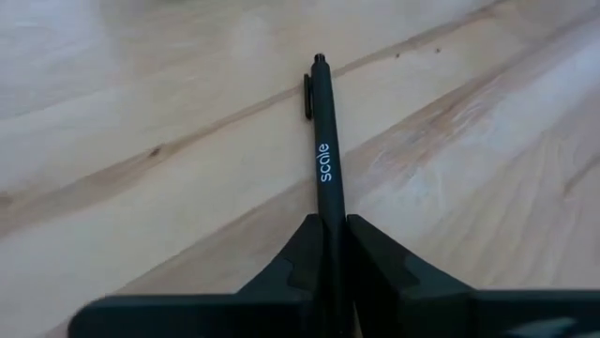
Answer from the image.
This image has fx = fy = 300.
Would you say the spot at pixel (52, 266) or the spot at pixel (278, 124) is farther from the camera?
spot at pixel (278, 124)
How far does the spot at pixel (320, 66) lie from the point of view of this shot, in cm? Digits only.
13.7
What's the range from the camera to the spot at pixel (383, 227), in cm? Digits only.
10.4
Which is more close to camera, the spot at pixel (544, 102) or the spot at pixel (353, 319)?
spot at pixel (353, 319)
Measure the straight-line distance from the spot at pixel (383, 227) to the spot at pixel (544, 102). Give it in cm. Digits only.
11.2
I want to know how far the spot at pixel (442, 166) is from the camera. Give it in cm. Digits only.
12.0
